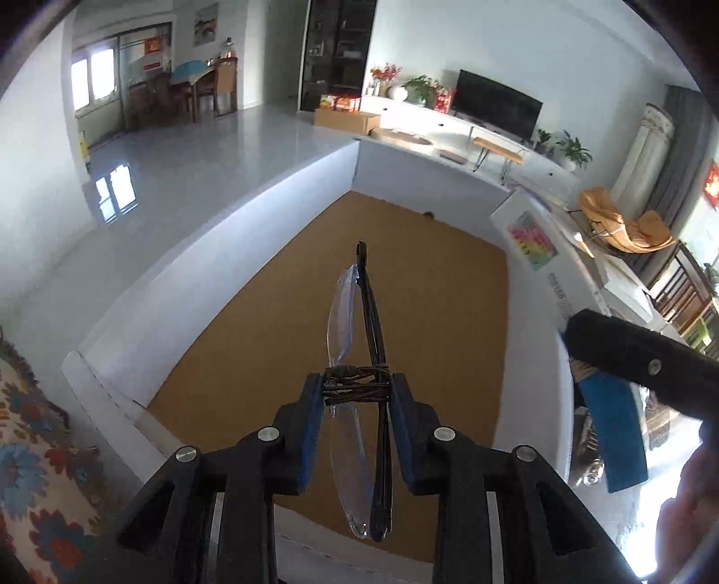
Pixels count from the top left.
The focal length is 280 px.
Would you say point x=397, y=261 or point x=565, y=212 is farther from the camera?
The farther one is point x=565, y=212.
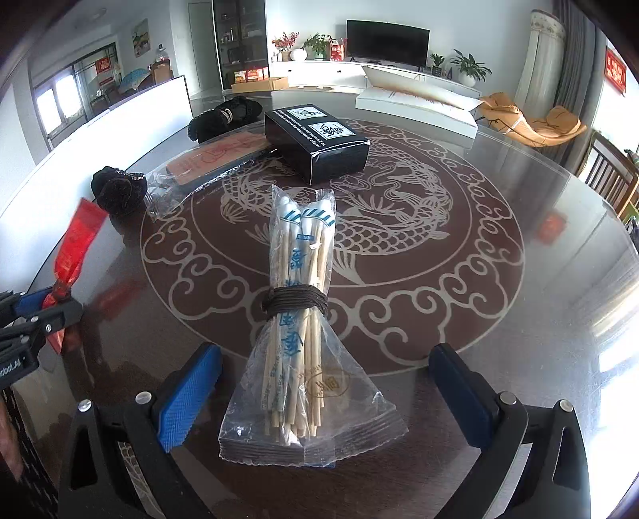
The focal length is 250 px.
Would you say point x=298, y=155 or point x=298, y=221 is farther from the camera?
The farther one is point x=298, y=155.
